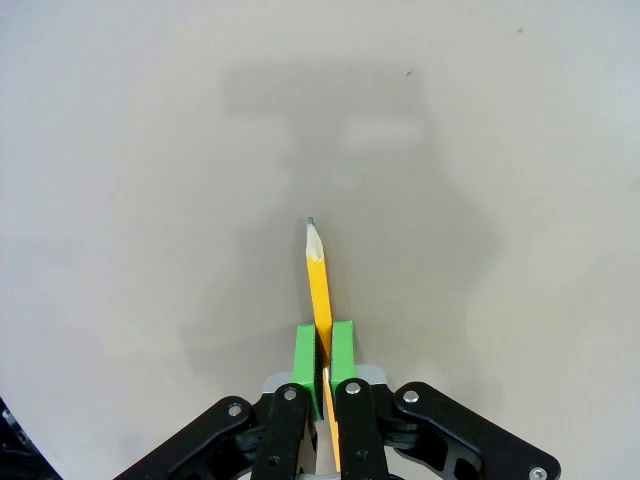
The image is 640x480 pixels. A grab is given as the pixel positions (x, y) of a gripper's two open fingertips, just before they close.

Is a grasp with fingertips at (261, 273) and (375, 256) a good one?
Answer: Yes

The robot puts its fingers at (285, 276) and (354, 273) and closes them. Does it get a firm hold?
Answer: Yes

